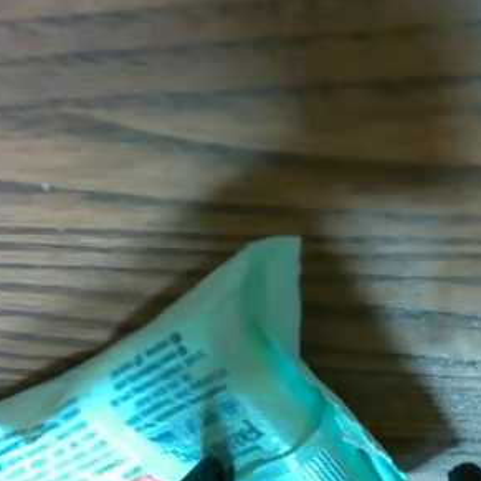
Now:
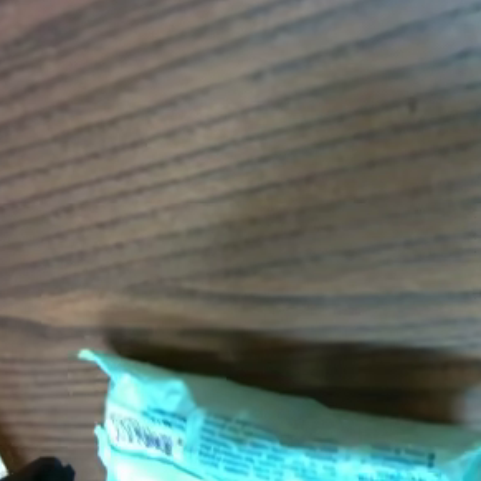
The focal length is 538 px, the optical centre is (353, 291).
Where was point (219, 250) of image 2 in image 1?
[158, 55]
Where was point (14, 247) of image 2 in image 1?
out of view
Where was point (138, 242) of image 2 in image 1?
[10, 24]
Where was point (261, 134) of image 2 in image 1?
out of view
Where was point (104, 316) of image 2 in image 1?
out of view
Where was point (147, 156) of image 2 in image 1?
out of view
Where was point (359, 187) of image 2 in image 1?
out of view
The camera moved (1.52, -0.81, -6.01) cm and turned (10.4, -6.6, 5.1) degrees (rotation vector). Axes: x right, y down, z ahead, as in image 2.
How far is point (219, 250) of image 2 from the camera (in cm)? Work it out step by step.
In image 1: (158, 55)
Lens distortion: small
Without the rotation = (158, 55) rotated by (-10.4, 6.6, -5.1) degrees = (220, 183)
Shift in y = 183 − 250 = -67 px
Pixels from centre = 183 − 291 = -108 px
Depth = (focal length × move down − pixels from centre × move ahead) ÷ shift = (538 × (-0.81) − (-108) × (-6.01)) ÷ (-67) = (-435.78 − 649.08) ÷ (-67) = -1084.86 ÷ (-67) = 16.2 cm
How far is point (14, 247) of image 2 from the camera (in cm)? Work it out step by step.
In image 1: out of view, so can't triangulate
Estimated depth ≈ 17.2 cm
